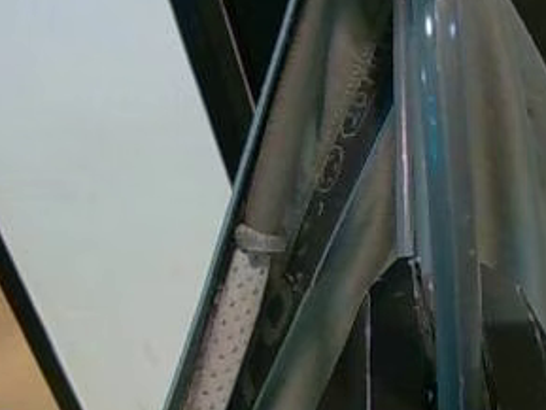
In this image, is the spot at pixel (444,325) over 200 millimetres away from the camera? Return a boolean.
False
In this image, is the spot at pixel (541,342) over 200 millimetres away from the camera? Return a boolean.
False
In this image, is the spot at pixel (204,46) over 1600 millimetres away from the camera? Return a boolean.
False
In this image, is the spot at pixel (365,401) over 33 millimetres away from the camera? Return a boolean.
True
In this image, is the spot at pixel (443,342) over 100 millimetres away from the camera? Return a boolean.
False
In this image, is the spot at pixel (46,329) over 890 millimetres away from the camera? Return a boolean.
True
